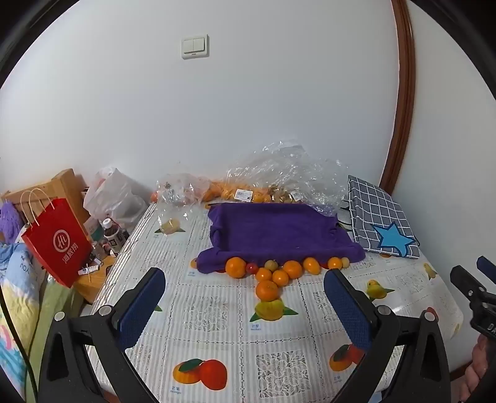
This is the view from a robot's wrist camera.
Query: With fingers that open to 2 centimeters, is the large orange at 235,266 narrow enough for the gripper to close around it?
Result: No.
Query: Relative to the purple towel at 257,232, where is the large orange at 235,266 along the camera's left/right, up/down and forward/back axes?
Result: 5 centimeters left, 5 centimeters down and 13 centimeters back.
